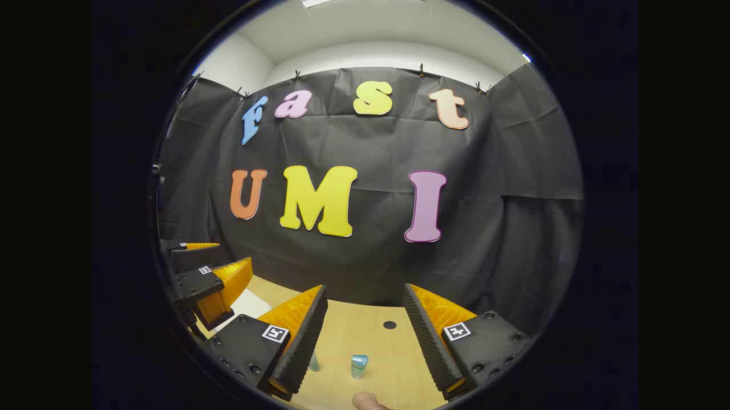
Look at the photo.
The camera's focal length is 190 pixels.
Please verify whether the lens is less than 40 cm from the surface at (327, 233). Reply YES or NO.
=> NO.
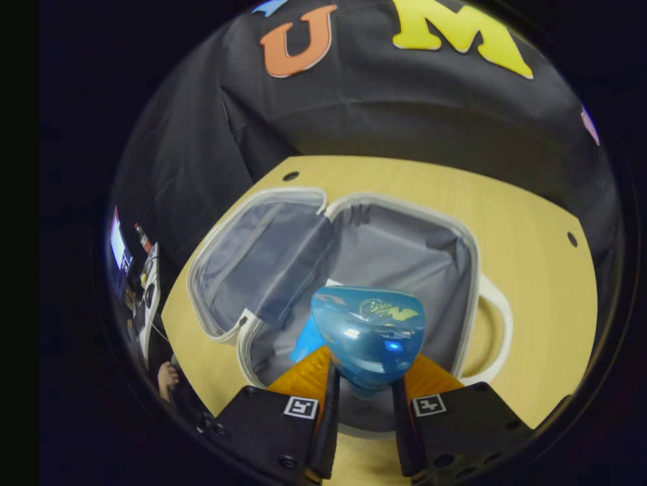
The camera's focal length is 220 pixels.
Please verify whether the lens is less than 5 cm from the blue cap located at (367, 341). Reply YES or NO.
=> NO.
